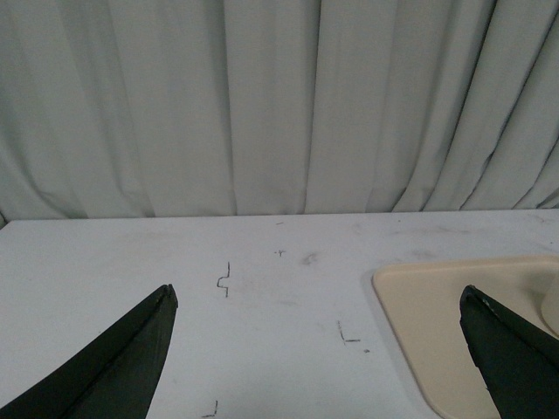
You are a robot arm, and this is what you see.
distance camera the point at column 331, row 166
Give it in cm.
55.6 cm.
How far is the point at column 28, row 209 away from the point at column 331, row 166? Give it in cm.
52.3 cm.
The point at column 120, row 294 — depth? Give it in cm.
45.7 cm.
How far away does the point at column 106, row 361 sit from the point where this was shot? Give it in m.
0.069 m.
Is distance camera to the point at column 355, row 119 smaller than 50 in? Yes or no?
Yes.
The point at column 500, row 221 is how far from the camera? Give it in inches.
24.3 in.
